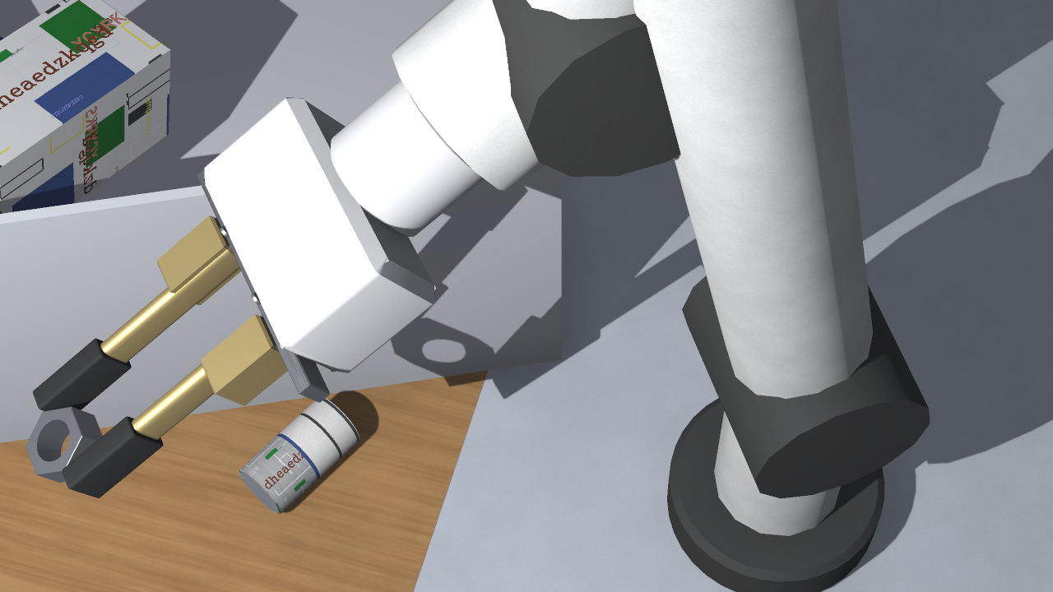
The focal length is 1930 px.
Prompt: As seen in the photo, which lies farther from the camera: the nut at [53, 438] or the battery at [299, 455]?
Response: battery

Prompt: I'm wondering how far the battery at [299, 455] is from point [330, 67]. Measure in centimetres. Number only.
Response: 28.3

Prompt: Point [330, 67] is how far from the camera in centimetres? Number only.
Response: 121.4

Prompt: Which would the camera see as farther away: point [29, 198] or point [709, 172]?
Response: point [29, 198]

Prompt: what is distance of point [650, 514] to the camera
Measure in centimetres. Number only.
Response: 106.4

